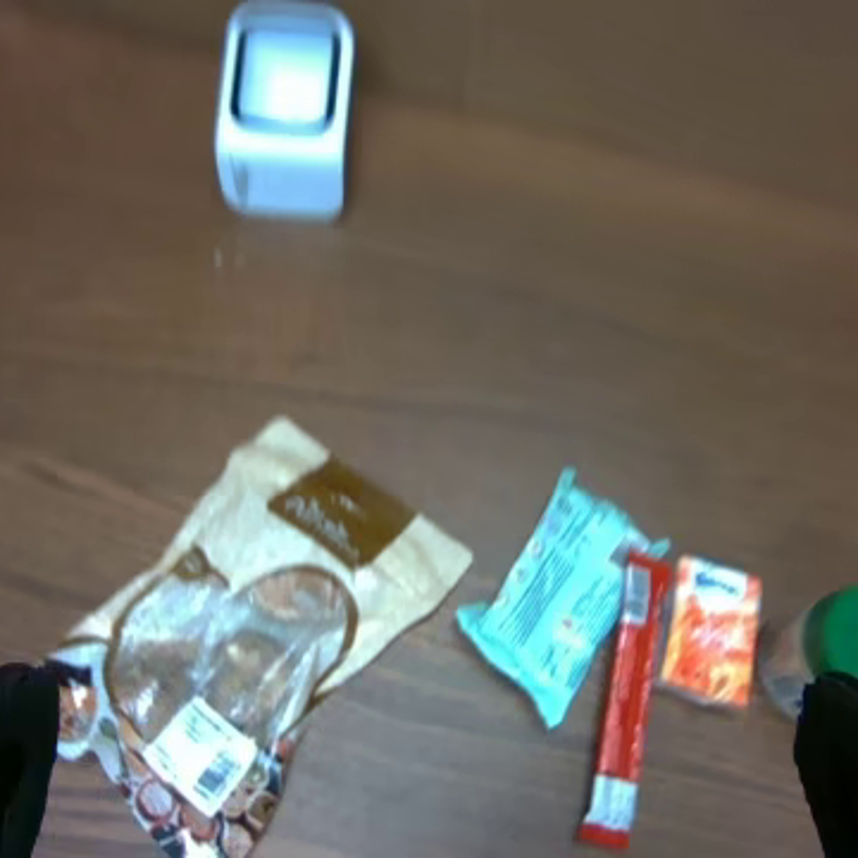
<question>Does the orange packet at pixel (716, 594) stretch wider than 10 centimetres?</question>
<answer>No.</answer>
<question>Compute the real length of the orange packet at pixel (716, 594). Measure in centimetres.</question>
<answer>7.9</answer>
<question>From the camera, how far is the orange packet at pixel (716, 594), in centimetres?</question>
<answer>45.1</answer>
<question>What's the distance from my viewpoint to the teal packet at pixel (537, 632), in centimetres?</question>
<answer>43.6</answer>
